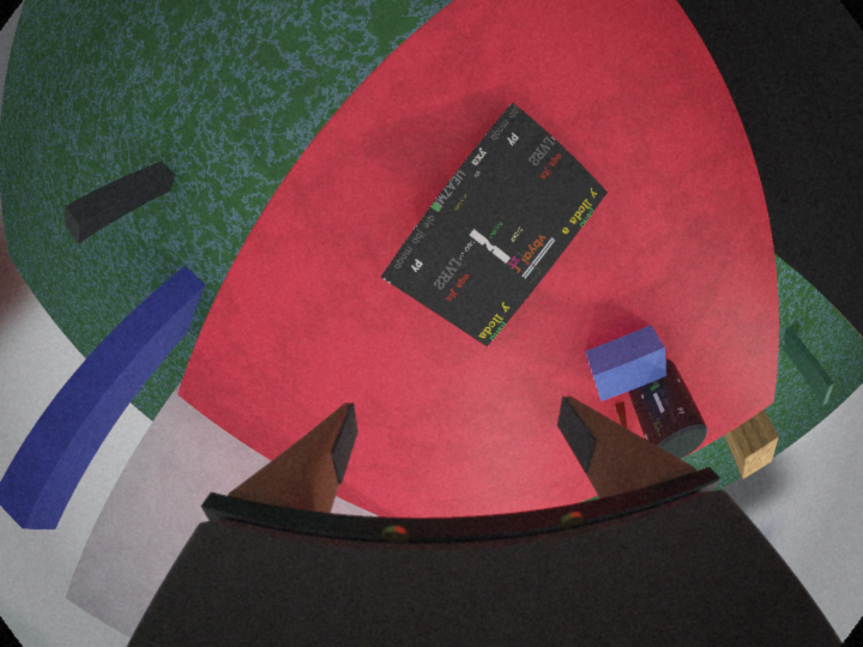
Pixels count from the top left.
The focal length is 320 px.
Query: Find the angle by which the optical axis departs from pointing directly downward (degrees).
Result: 37
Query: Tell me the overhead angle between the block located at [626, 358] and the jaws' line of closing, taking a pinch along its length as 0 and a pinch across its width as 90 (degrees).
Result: 30
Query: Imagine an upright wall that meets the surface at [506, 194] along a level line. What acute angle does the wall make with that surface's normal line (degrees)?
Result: 18
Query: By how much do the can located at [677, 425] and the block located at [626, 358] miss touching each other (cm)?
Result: 0.7
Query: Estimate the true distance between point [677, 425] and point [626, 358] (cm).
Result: 9.4
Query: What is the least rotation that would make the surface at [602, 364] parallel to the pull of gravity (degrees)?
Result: 1
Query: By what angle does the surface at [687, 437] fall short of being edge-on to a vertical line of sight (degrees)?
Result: 89
